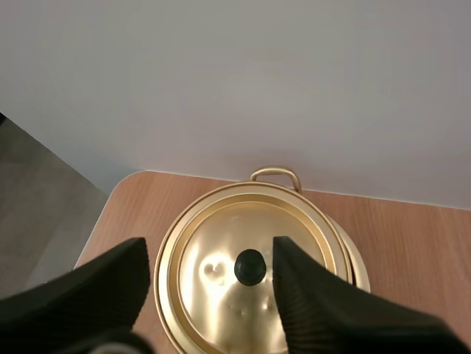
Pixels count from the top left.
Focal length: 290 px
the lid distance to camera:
243 mm.
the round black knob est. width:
26 mm.
